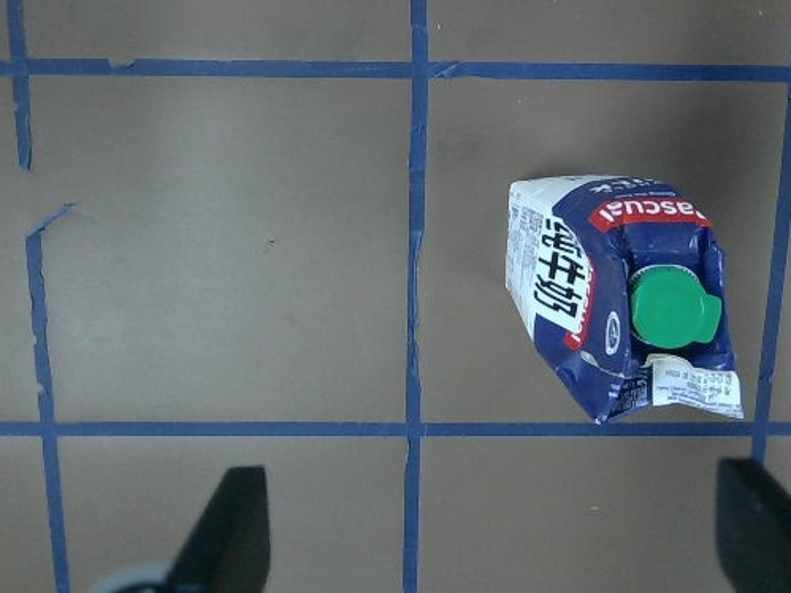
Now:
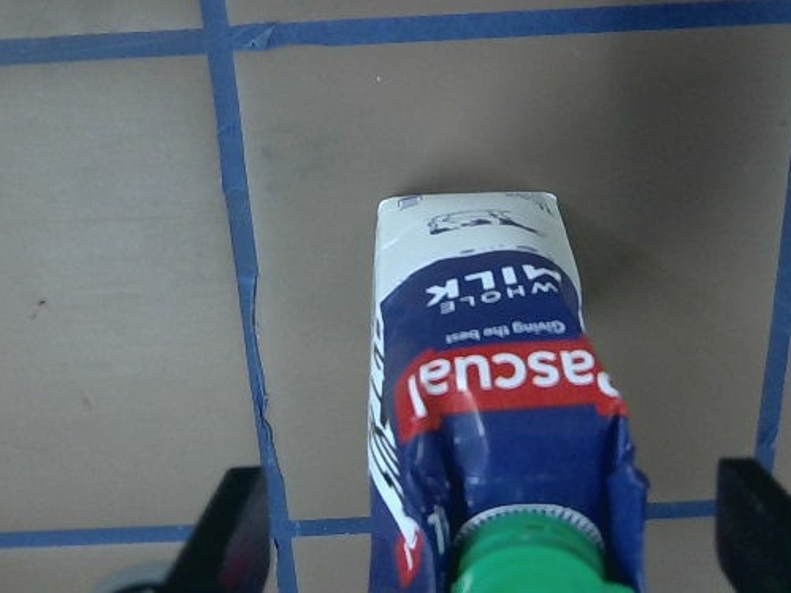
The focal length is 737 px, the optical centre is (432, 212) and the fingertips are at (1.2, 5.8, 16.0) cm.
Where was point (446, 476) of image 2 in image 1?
[624, 250]
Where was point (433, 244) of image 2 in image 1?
[577, 182]
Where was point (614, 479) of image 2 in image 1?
[706, 254]
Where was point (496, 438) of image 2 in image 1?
[648, 233]
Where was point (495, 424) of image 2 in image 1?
[647, 227]
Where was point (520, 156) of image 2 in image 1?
[604, 158]
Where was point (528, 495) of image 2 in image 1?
[665, 259]
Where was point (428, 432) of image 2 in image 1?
[614, 229]
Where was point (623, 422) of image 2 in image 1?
[710, 231]
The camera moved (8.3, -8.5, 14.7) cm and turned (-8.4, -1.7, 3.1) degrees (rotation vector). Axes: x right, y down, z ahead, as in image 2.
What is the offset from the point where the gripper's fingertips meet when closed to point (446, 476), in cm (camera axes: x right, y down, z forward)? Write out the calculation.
Match in image 1: (624, 250)
Lens distortion: small
Corrected for the turn = (624, 250) rotated by (8.4, 1.7, -3.1) degrees = (647, 130)
Shift in y = 130 - 476 = -346 px
Pixels from centre = 130 - 212 = -82 px
Depth = (focal length * move down - pixels from centre * move ahead) / shift = (737 * (-8.5) - (-82) * 14.7) / (-346) = (-6264.5 - (-1205.4)) / (-346) = -5059.1 / (-346) = 14.6 cm
Right of the camera = (x - centre x) * depth / focal length = (446 - 432) * 14.6 / 737 = 0.3 cm
Down from the camera = (y - centre y) * depth / focal length = (476 - 212) * 14.6 / 737 = 5.2 cm
Offset = (right, down, depth) - fingertips = (0.3, 5.2, 14.6) - (1.2, 5.8, 16.0) = (-0.9, -0.6, -1.4) cm
If I closed now, would that point be between the fingertips? yes
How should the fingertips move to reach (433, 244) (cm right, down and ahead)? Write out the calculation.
Match in image 1: (577, 182)
Lens distortion: small
Corrected for the turn = (577, 182) rotated by (8.4, 1.7, -3.1) degrees = (598, 63)
Shift in y = 63 - 244 = -181 px
Pixels from centre = 63 - 212 = -149 px
Depth = (focal length * move down - pixels from centre * move ahead) / shift = (737 * (-8.5) - (-149) * 14.7) / (-181) = (-6264.5 - (-2190.3)) / (-181) = -4074.2 / (-181) = 22.5 cm
Right of the camera = (x - centre x) * depth / focal length = (433 - 432) * 22.5 / 737 = 0.0 cm
Down from the camera = (y - centre y) * depth / focal length = (244 - 212) * 22.5 / 737 = 1.0 cm
Offset = (right, down, depth) - fingertips = (0.0, 1.0, 22.5) - (1.2, 5.8, 16.0) = (-1.2, -4.8, 6.5) cm
If I closed now, would that point be between the fingertips? no
